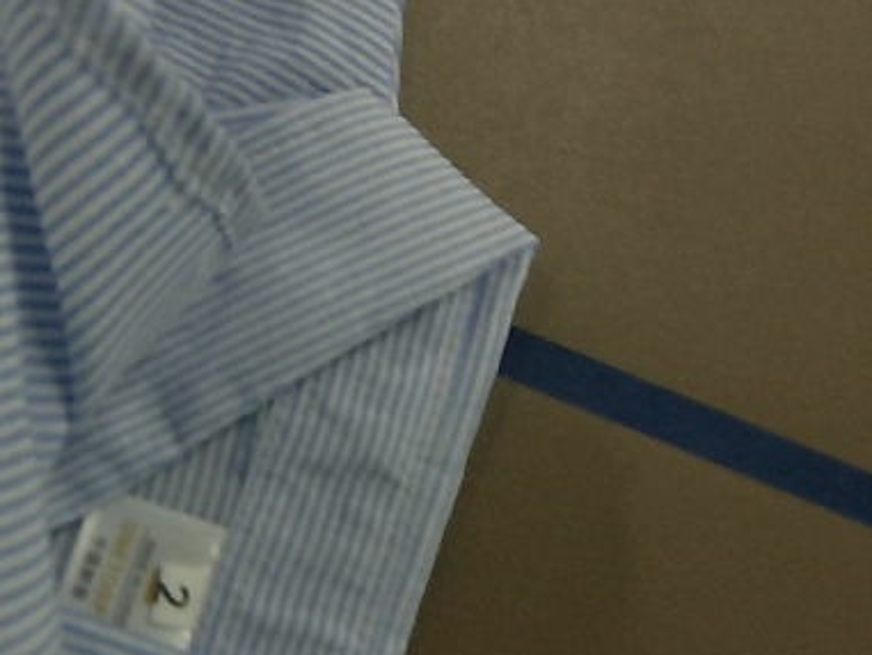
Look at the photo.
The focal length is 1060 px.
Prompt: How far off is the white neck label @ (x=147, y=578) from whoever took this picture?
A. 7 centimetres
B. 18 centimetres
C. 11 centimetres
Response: B

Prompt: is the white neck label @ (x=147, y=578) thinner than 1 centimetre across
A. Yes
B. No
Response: B

